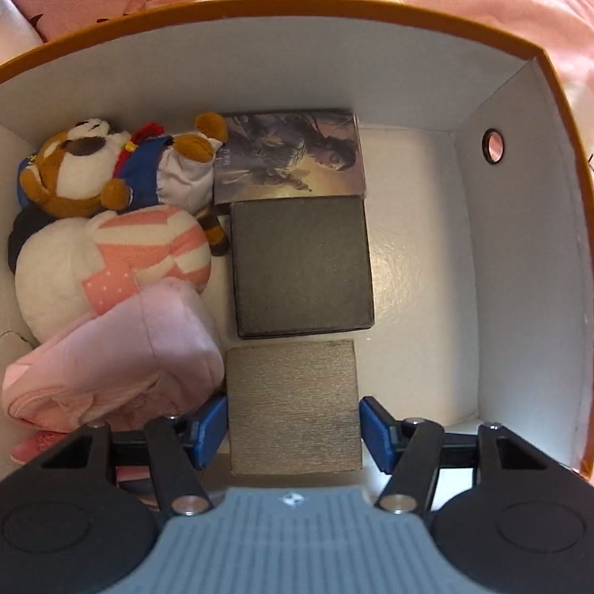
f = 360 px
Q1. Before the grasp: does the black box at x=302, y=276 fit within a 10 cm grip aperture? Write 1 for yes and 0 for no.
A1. 1

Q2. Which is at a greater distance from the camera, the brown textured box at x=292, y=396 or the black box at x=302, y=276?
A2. black box

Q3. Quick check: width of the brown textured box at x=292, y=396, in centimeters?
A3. 4.9

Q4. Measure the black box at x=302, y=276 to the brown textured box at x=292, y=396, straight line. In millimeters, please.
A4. 68

